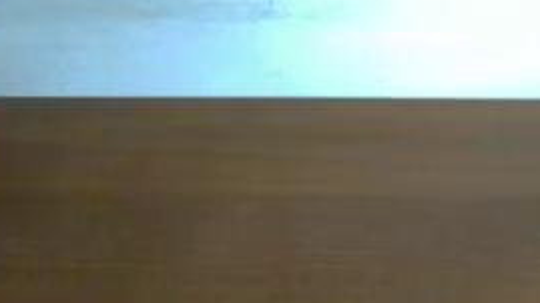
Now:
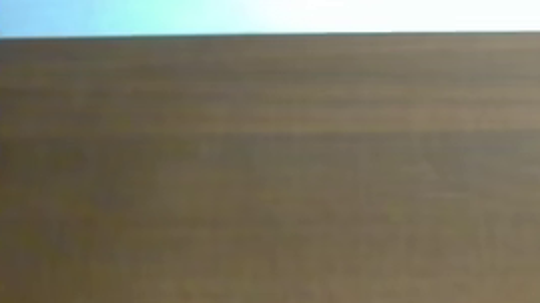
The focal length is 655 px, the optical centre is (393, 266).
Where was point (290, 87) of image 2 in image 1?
[326, 150]
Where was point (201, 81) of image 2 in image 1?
[242, 142]
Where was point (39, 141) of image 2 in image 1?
[85, 195]
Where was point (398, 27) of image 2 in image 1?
[432, 95]
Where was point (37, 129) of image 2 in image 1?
[83, 184]
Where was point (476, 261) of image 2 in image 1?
out of view
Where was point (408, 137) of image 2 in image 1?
[439, 201]
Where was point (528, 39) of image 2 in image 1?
out of view
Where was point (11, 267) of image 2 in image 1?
out of view
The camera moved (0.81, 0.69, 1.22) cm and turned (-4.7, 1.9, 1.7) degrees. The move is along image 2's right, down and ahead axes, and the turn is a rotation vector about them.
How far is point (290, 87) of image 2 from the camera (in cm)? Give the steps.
Same point in image 1: (326, 150)
Lens distortion: small
Without the rotation = (326, 150) rotated by (4.7, -1.9, -1.7) degrees = (298, 95)
Parallax in x = 298 - 290 = 8 px, too small to triangulate
Depth ≈ 73.7 cm
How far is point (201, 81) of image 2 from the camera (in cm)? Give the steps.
Same point in image 1: (242, 142)
Lens distortion: small
Without the rotation = (242, 142) rotated by (4.7, -1.9, -1.7) degrees = (211, 89)
Parallax in x = 211 - 201 = 10 px
Pixels from centre = 211 - 393 = -182 px
Depth = (focal length * move right - pixels from centre * move ahead) / parallax = (655 * 0.81 - (-182) * 1.22) / 10 = (530.55 - (-222.04)) / 10 = 752.59 / 10 = 75.3 cm
